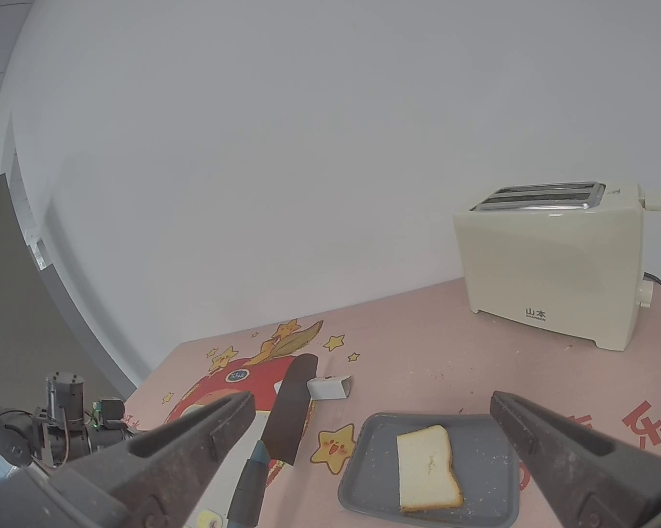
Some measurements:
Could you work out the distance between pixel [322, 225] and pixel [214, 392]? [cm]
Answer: 38.9
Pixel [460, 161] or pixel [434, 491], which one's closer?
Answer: pixel [434, 491]
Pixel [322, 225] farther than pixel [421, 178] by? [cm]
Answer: 8.8
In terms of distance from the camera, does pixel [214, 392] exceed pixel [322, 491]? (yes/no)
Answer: Yes.
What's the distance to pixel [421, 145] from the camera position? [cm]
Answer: 36.9
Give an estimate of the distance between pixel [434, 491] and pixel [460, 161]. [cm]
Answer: 43.4
